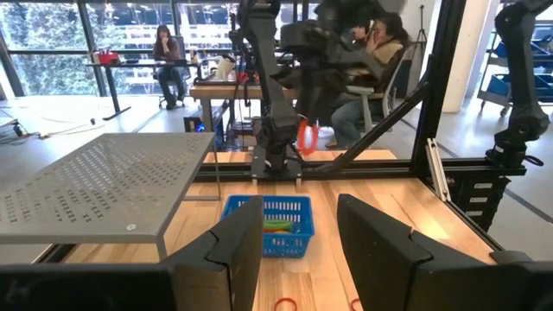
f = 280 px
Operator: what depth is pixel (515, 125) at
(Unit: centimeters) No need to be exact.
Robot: I'd say 67 centimeters.
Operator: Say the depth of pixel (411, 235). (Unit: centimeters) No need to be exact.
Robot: 7 centimeters, roughly.
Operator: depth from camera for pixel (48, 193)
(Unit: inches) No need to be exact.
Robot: 14 inches, roughly.
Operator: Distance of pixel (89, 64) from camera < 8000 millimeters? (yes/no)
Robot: Yes.
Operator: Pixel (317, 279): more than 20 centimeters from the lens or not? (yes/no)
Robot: Yes.
